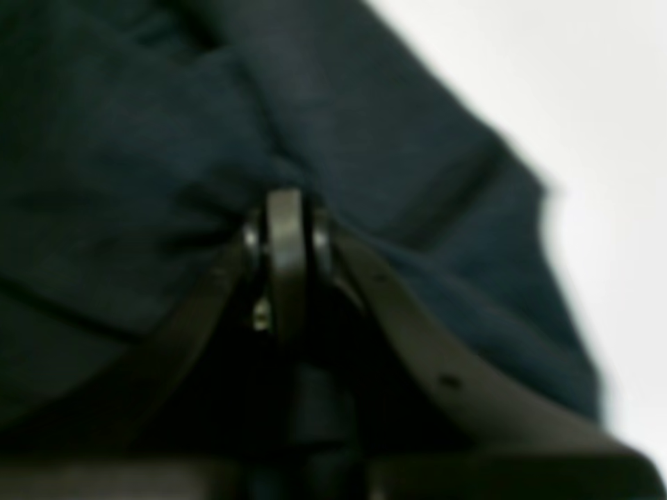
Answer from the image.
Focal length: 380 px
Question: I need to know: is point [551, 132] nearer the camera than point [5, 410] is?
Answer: No.

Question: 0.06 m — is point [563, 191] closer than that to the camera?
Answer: No.

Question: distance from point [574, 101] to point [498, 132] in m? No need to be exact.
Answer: 0.03 m.

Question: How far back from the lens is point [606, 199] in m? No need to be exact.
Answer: 0.13 m.

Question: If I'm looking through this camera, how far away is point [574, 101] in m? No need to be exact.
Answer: 0.13 m.

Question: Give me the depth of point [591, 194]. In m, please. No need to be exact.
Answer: 0.13 m.

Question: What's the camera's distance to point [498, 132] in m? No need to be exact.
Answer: 0.13 m.

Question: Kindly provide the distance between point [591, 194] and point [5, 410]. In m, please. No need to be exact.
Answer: 0.19 m.

